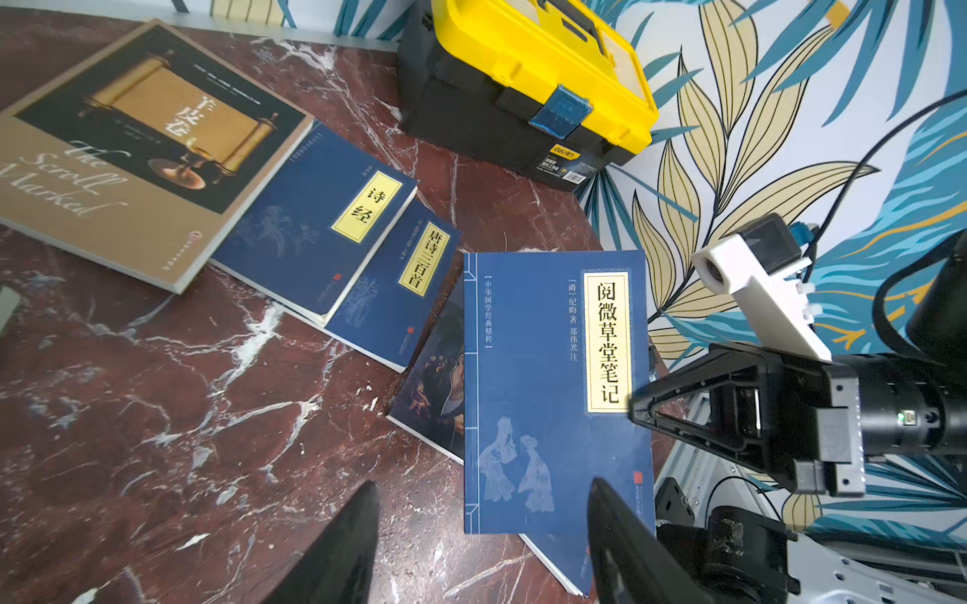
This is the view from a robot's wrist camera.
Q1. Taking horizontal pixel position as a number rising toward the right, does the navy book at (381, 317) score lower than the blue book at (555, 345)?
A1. Yes

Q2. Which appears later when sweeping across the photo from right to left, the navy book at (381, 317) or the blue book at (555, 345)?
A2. The navy book

